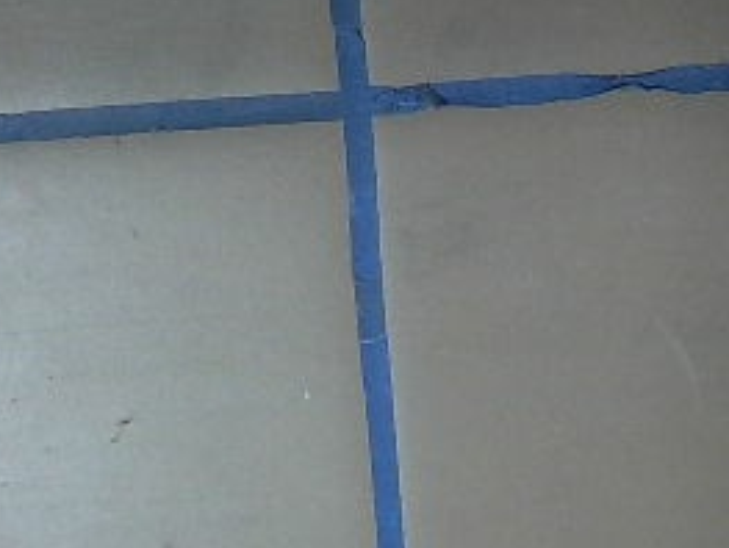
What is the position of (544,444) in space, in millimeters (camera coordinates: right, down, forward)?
(66, 63, 467)

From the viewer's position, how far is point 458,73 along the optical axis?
44.1 centimetres

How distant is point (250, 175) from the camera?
45.3 cm

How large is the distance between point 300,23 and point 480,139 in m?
0.07

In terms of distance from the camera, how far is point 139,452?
47.8cm

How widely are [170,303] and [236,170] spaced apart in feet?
0.18

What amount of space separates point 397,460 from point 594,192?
122 millimetres

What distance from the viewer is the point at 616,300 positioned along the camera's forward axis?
453mm

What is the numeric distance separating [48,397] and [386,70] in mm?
171

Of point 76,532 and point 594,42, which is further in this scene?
point 76,532

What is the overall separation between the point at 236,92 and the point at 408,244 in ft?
0.26

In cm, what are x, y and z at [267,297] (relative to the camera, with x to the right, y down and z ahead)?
(-3.4, 0.9, 46.2)

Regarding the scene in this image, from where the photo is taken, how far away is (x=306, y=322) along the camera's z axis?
1.519 feet

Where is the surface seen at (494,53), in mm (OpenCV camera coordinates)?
(45, -75, 438)

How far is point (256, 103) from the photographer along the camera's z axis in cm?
44.7

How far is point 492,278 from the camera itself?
45.5cm

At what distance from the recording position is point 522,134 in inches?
17.45

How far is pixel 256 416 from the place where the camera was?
47.2 cm

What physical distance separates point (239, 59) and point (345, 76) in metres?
0.04
